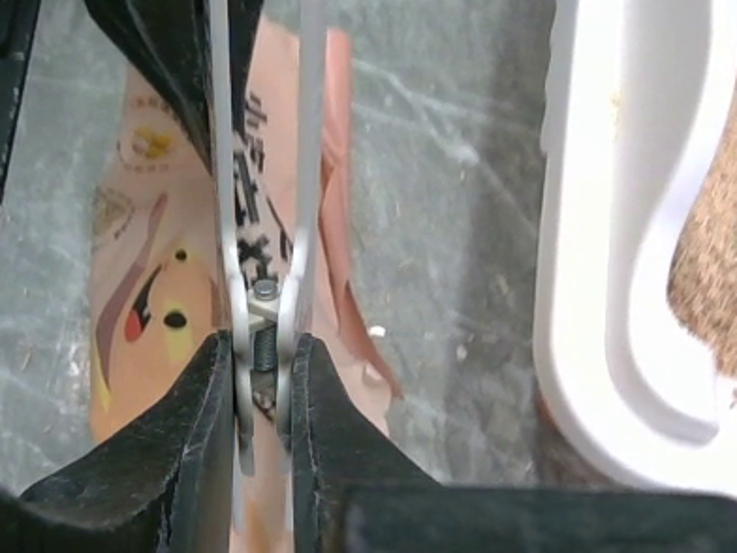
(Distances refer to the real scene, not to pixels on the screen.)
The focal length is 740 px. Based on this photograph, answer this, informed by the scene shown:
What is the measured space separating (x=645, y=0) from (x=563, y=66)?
0.04 m

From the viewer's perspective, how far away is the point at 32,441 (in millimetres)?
351

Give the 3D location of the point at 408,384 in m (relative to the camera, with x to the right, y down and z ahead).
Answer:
(0.020, 0.056, 0.392)

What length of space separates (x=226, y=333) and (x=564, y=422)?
0.606 feet

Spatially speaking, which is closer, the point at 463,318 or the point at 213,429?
the point at 213,429

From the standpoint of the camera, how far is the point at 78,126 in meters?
0.41

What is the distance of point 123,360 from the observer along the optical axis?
0.926ft

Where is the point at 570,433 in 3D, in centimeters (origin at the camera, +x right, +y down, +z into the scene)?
(7.6, 6.0, 29.2)

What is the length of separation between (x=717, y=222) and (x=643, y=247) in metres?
0.15

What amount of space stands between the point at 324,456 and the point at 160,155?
232 mm

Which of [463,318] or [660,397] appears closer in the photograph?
[660,397]

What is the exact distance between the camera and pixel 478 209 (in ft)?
1.42

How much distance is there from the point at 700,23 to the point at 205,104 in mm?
191

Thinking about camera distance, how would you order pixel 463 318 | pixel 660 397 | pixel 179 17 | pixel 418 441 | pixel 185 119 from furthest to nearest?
1. pixel 463 318
2. pixel 418 441
3. pixel 660 397
4. pixel 185 119
5. pixel 179 17

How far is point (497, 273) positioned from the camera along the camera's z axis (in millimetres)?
422

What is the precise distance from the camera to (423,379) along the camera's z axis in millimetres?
395

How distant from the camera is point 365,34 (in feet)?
1.52

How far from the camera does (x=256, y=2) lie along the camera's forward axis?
21.4 cm

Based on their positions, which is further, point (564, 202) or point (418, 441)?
point (418, 441)

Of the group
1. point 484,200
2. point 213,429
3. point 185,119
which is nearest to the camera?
point 213,429

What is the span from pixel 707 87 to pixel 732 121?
0.21 metres

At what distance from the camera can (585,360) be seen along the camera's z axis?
291 mm

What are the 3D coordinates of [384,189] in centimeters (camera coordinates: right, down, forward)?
(0.8, -5.0, 42.8)
